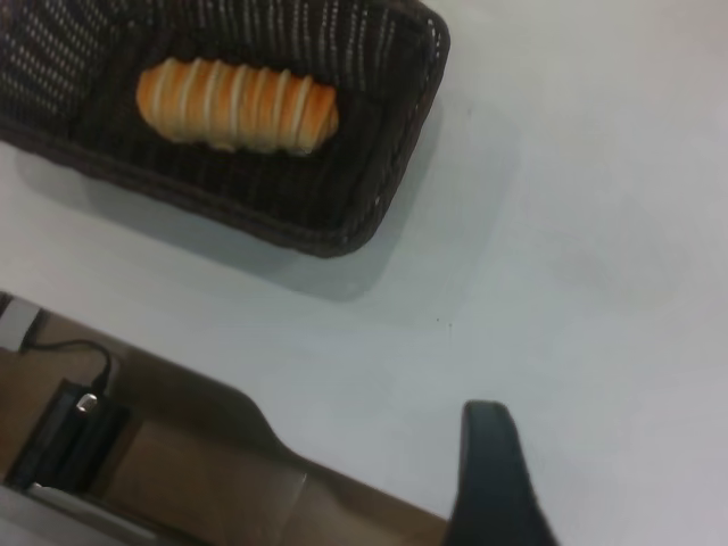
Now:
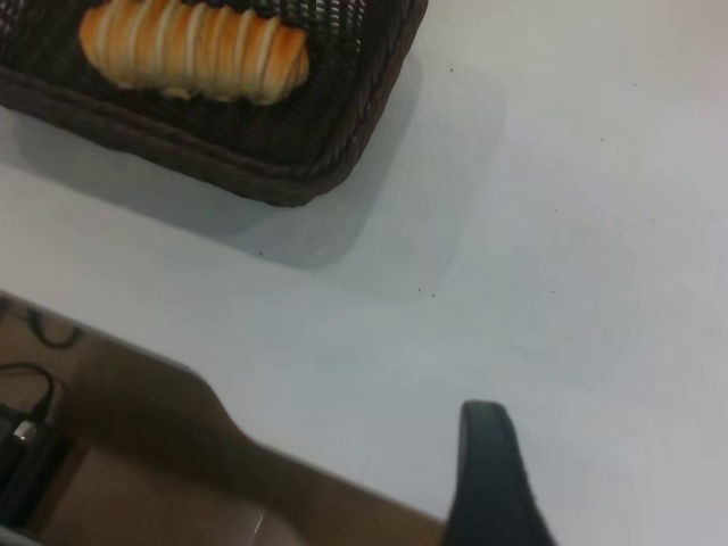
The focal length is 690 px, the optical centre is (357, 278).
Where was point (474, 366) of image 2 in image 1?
[486, 389]
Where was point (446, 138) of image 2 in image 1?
[463, 177]
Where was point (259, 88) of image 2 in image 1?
[295, 143]
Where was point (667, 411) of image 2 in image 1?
[656, 429]
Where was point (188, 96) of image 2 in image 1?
[233, 149]
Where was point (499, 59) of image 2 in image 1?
[514, 99]
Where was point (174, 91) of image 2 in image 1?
[221, 145]
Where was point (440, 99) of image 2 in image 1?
[458, 140]
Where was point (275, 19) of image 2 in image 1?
[308, 80]
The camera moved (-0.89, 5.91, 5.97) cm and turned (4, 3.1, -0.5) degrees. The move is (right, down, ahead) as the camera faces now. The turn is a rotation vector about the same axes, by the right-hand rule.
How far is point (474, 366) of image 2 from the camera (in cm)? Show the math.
Match in image 1: (486, 389)
Lens distortion: small
Without the rotation = (486, 389) rotated by (-4, -3.1, 0.5) degrees = (448, 439)
Shift in y = 439 − 366 = 73 px
Pixels from centre = 439 − 278 = 161 px
Depth = (focal length × move down − pixels from centre × move ahead) ÷ shift = (690 × 5.91 − 161 × 5.97) ÷ 73 = (4077.9 − 961.17) ÷ 73 = 3116.73 ÷ 73 = 42.7 cm
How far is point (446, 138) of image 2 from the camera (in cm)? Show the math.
Match in image 1: (463, 177)
Lens distortion: small
Without the rotation = (463, 177) rotated by (-4, -3.1, 0.5) degrees = (425, 227)
Shift in y = 227 − 138 = 89 px
Pixels from centre = 227 − 278 = -51 px
Depth = (focal length × move down − pixels from centre × move ahead) ÷ shift = (690 × 5.91 − (-51) × 5.97) ÷ 89 = (4077.9 − (-304.47)) ÷ 89 = 4382.37 ÷ 89 = 49.2 cm
